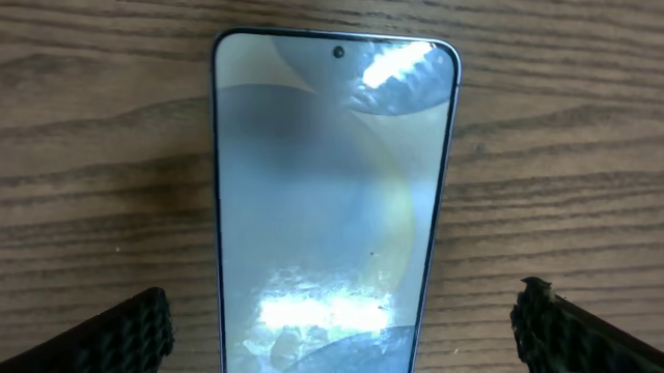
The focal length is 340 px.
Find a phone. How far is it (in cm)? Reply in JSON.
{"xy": [335, 99], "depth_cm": 10.4}
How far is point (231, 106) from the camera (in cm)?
10.3
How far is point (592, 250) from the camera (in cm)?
13.5
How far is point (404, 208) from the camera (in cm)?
11.4
